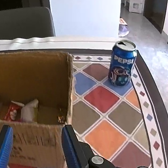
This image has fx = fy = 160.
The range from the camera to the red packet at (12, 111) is 12.1 inches.
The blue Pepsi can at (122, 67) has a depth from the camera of 15.0 inches.
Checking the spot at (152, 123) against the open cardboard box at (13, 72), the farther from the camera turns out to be the spot at (152, 123).
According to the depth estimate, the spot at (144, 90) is 16.5 inches from the camera.
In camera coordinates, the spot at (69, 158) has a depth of 3.7 inches.
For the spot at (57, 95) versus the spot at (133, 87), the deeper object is the spot at (133, 87).
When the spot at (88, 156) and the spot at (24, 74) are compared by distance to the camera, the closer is the spot at (88, 156).
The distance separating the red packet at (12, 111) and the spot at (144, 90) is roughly 13.0 inches.
